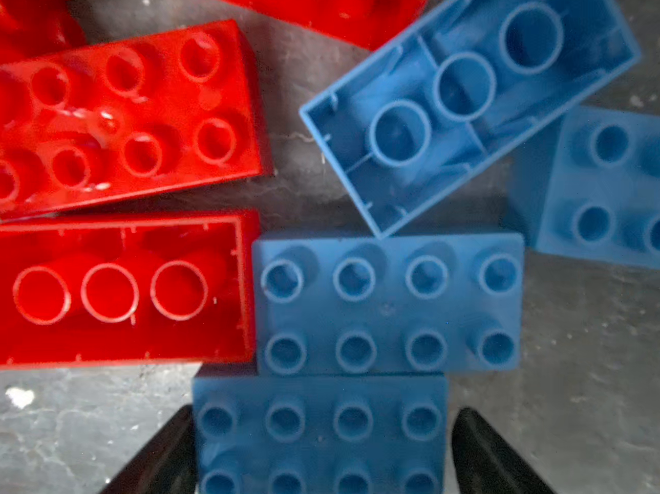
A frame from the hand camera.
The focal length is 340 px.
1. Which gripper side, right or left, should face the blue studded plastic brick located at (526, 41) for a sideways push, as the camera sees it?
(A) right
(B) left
A
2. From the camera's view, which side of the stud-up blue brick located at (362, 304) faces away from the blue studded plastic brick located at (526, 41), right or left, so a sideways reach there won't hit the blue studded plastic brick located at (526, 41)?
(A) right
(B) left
B
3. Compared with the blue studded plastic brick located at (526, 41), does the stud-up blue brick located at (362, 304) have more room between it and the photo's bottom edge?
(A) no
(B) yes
A
